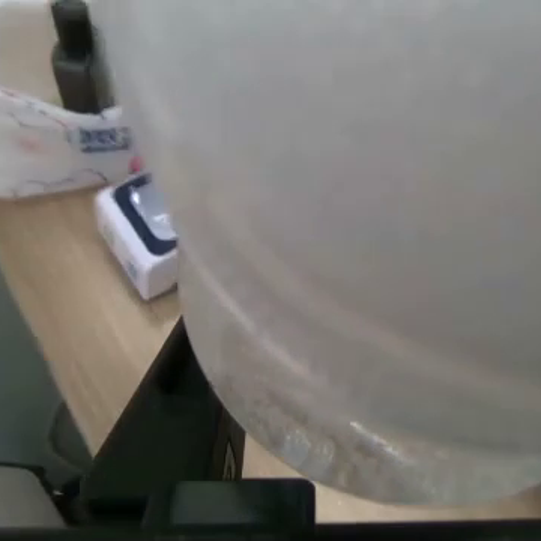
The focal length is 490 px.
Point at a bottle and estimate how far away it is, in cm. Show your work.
Pixel: (77, 62)
Endpoints: (52, 63), (94, 52)
Size in pixels = √((94 - 52)² + (63 - 52)²) = 43 px
Real size ≈ 3.7 cm
Depth = focal length × real size / size in pixels = 490 × 3.7 / 43 = 42.2 cm
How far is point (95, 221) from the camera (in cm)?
45.9
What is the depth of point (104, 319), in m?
0.409
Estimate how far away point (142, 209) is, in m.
0.414
